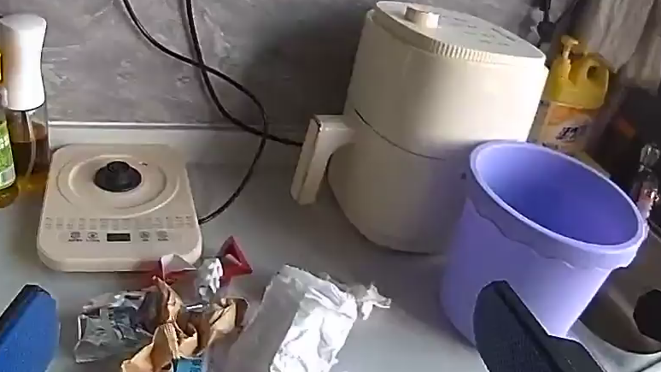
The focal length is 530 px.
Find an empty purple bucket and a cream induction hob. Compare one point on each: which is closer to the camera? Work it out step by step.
Empty purple bucket: pixel (546, 236), depth ≈ 37.4 cm
Cream induction hob: pixel (119, 219), depth ≈ 53.9 cm
Compare the depths: 37.4 < 53.9
Closer: empty purple bucket
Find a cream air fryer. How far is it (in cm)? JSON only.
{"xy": [435, 133], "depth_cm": 51.8}
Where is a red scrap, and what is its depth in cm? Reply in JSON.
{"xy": [235, 257], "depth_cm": 53.0}
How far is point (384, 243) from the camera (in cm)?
59.1
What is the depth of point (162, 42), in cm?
64.0
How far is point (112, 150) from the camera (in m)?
0.66
